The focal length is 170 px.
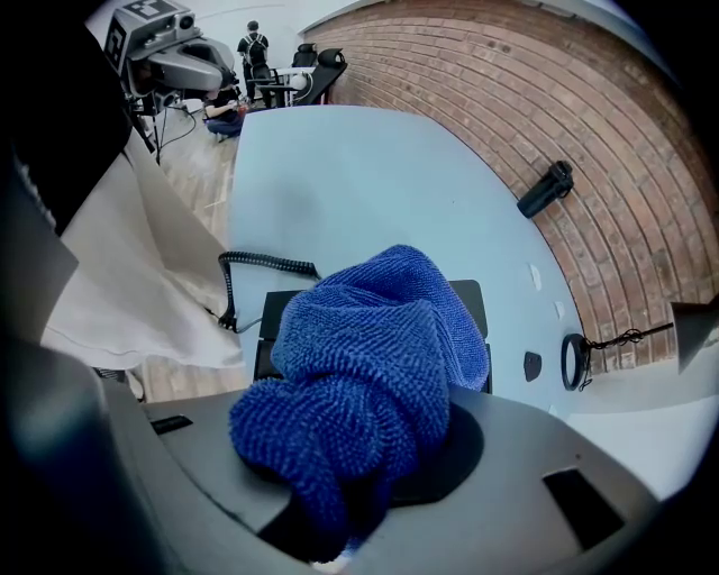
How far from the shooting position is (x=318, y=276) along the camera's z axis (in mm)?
202

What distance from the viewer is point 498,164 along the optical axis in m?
0.44

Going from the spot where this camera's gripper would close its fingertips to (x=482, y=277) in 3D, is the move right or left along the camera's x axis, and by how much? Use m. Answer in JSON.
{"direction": "right", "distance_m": 0.216}

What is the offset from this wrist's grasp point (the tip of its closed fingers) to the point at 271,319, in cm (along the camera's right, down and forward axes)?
(-7.7, -2.2, 4.3)

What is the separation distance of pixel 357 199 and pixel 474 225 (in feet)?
0.80

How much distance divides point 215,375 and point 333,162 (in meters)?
1.24

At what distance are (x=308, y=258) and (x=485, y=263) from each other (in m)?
0.30

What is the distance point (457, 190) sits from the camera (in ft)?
1.11

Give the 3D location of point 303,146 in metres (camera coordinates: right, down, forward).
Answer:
(-0.124, -0.312, 0.304)

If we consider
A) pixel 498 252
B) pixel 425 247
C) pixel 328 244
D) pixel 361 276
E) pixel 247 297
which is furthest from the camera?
pixel 498 252

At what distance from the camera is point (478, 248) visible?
27.7 centimetres

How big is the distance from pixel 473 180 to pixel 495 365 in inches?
18.79

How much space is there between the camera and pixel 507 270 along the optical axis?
27.6 cm

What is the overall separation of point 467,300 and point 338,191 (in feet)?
0.83

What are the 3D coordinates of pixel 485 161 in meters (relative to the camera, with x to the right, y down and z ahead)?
(0.483, -0.482, 0.472)

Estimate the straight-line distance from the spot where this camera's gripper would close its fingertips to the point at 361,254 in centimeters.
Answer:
15.3

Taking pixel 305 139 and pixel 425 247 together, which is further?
pixel 305 139

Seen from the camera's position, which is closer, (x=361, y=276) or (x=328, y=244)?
(x=361, y=276)

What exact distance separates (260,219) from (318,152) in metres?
0.21

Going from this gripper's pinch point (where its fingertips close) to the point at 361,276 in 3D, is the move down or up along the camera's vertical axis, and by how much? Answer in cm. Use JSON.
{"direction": "up", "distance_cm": 5.9}

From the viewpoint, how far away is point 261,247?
20.5 cm

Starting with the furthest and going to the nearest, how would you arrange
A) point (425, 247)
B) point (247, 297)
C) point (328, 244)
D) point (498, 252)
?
point (498, 252), point (425, 247), point (328, 244), point (247, 297)

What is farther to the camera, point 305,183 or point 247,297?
point 305,183

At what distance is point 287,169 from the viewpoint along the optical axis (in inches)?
10.55

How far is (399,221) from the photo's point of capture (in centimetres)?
26.0

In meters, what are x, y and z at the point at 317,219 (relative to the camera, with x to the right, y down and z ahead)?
(-0.062, -0.098, 0.235)

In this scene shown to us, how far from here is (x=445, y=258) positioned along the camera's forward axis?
0.822ft
